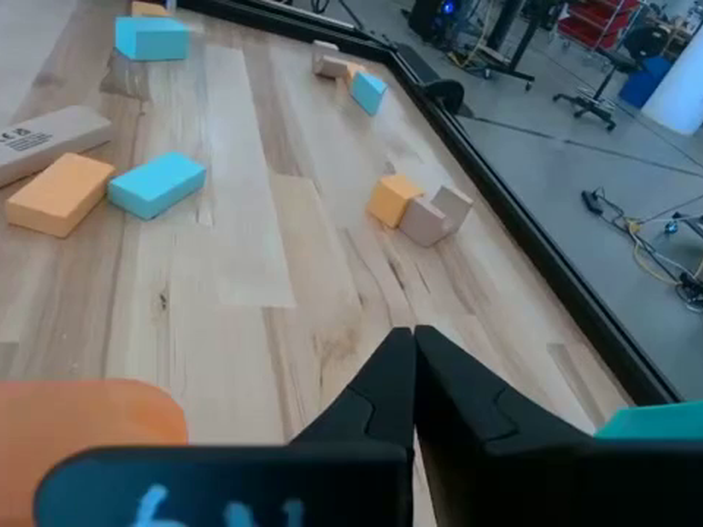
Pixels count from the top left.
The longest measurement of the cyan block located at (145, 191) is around 2.5 inches.
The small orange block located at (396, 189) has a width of 1.6 inches.
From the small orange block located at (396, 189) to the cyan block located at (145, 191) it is 7.1 inches.
